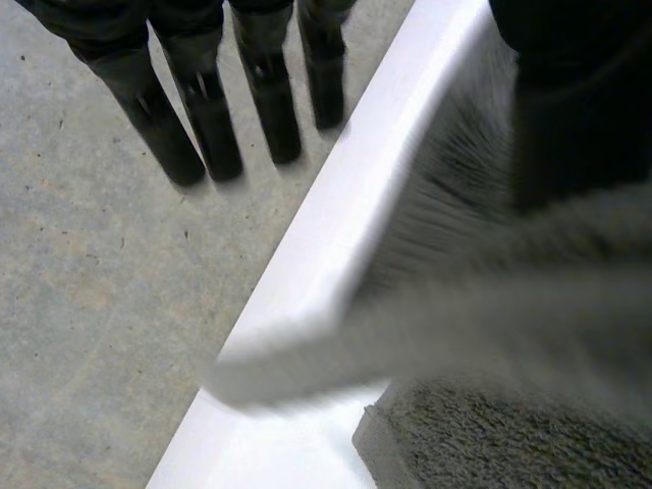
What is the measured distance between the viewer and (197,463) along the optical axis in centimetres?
35.9

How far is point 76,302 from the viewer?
0.41 m

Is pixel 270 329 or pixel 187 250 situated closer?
pixel 270 329

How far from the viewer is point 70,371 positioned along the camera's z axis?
0.41 meters

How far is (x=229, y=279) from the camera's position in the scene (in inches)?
18.58

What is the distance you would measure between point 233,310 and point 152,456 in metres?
0.18

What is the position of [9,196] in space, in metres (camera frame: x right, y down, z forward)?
(-0.310, -0.051, 0.387)

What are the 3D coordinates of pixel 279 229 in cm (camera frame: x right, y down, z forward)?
(-5.8, -2.2, 49.2)

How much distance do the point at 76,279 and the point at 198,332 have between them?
13.7cm

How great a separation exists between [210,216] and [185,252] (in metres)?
0.05

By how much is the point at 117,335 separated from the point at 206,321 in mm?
93

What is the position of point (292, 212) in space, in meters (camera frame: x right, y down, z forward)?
(-0.042, -0.044, 0.499)

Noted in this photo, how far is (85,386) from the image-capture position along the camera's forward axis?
416 mm

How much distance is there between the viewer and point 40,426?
402 millimetres

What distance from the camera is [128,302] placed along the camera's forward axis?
431 mm

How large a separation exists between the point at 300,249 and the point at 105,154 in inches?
8.99

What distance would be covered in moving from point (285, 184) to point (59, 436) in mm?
364

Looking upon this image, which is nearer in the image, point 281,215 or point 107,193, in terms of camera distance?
point 107,193

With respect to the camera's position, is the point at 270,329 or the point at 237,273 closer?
the point at 270,329

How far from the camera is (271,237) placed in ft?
1.60

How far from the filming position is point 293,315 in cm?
36.1
